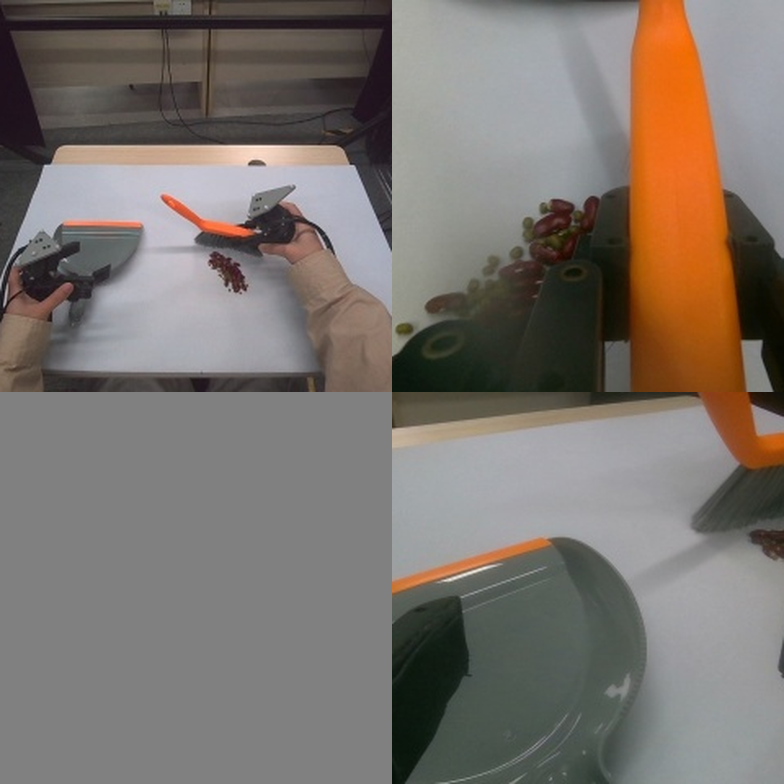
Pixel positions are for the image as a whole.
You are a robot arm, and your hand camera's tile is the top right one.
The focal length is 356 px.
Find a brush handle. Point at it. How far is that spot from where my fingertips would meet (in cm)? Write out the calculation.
Where the fingertips would meet: pixel (662, 215), depth: about 11.2 cm
Brush handle: pixel (673, 203), depth: about 8.5 cm
Forward = object depth - fingertip depth = 8.5 - 11.2 = -2.7 cm
Right of the fingertips: about 0.0 cm
Down from the fingertips: about -0.5 cm
Straight-line distance = sqrt(forward^2 + right^2 + down^2) = sqrt((-2.7)^2 + 0.0^2 + (-0.5)^2) = 2.7 cm
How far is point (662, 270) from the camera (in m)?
0.076
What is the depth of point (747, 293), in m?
0.077
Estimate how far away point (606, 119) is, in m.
0.186
